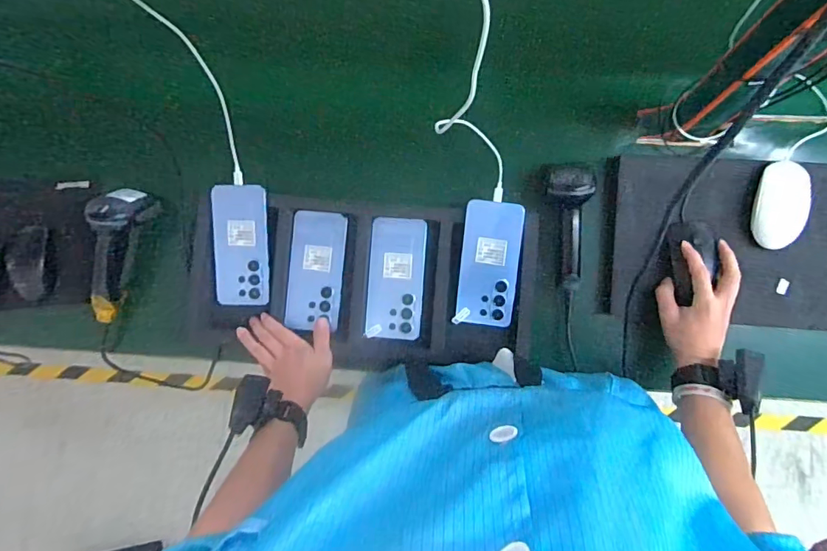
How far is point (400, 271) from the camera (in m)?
0.68
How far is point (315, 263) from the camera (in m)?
0.68
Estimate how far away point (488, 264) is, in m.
0.65
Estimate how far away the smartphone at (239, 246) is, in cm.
68.4
